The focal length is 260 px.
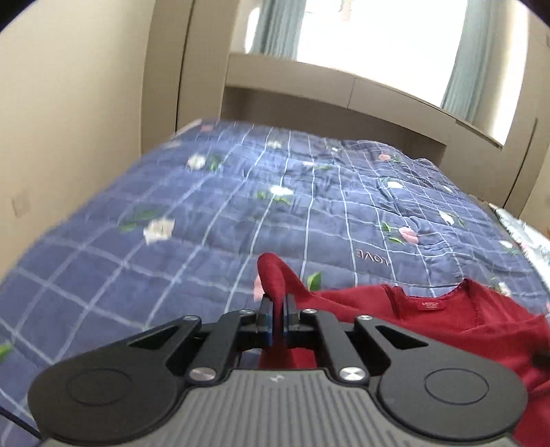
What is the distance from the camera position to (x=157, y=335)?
0.079 metres

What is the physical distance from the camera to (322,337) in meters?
0.081

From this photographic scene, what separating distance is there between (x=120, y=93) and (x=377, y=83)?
144.6 cm

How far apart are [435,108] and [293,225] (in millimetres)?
1406

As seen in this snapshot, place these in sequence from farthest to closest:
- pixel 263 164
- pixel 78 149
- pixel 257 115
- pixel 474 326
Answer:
pixel 257 115 > pixel 78 149 > pixel 263 164 > pixel 474 326

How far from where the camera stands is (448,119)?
3.819 ft

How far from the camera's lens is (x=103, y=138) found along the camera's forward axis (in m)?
1.069

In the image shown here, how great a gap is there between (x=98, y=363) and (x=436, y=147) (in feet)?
5.973

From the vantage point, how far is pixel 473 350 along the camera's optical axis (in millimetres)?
210

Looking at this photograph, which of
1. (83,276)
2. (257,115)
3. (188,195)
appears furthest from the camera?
(257,115)

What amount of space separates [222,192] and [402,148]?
1.924m

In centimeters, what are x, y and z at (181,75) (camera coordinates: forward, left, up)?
(119.4, 56.6, 95.6)

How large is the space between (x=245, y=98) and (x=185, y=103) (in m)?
0.512

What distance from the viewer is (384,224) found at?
0.447 metres

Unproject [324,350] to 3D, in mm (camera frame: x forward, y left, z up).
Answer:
(74, -15, -35)

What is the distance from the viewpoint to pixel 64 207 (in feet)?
2.944

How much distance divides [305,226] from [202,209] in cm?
15.8

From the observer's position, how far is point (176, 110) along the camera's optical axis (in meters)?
1.324

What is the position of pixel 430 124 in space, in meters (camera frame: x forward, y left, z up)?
(1.208, -0.908, 0.680)

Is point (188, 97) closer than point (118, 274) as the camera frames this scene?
No

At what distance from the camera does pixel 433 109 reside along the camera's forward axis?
115.2 centimetres

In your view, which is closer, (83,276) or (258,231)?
(83,276)

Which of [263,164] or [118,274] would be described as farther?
[263,164]
